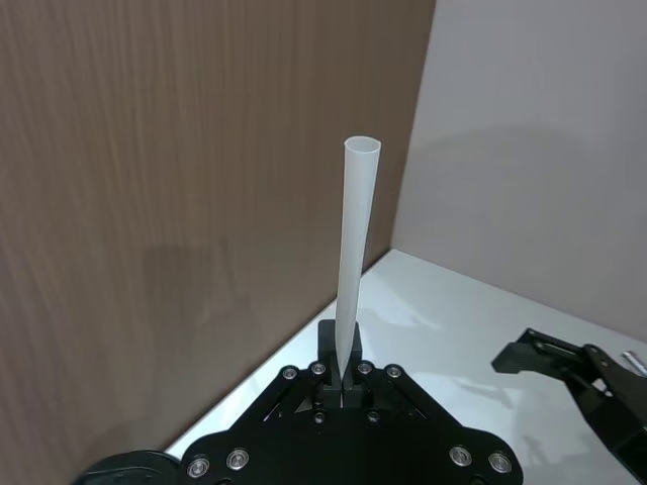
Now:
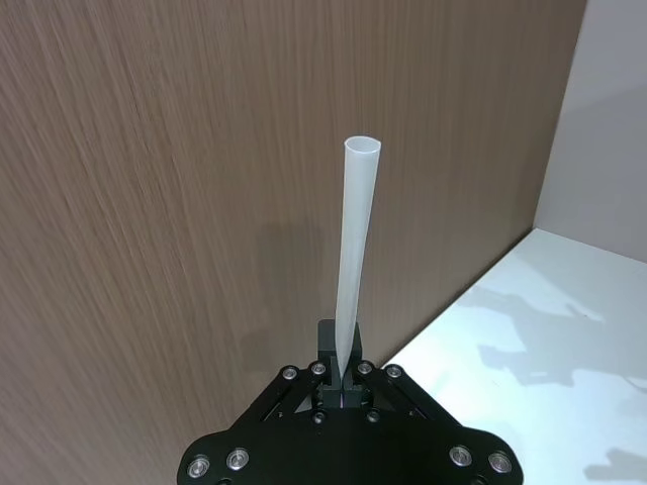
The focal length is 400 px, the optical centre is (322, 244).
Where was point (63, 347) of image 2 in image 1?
out of view
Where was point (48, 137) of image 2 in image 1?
out of view
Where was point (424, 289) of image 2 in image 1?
[286, 305]
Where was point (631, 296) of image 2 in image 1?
[462, 308]
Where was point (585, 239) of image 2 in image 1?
[431, 260]
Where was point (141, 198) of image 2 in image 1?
out of view
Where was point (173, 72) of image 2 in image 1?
out of view
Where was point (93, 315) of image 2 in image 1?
out of view
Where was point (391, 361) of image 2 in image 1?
[253, 376]
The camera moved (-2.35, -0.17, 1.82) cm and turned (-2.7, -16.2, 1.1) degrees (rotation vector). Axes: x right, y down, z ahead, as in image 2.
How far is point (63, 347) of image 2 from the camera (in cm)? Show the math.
In image 1: out of view, so can't triangulate
Depth ≈ 19.3 cm
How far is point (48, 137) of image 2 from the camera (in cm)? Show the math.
In image 1: out of view, so can't triangulate
Depth ≈ 15.9 cm
